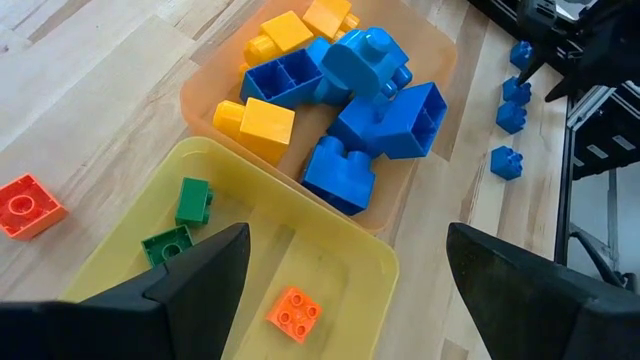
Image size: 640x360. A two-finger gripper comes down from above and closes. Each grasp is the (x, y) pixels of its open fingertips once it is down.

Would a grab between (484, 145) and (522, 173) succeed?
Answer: Yes

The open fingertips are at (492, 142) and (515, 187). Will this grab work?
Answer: Yes

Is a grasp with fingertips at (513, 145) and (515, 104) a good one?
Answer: No

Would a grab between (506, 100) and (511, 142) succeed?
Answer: No

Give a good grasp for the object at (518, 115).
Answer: [[490, 108], [525, 127]]

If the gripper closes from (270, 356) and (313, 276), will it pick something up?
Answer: Yes

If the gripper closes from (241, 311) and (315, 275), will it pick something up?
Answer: No

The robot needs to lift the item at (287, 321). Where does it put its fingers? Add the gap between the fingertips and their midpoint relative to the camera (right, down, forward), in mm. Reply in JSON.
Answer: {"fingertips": [[261, 295], [320, 326]], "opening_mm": 57, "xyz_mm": [-25, 107, 269]}

